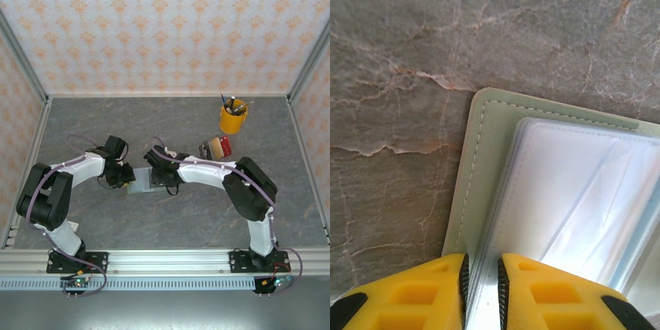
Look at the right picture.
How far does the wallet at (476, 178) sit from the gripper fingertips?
about 3.2 cm
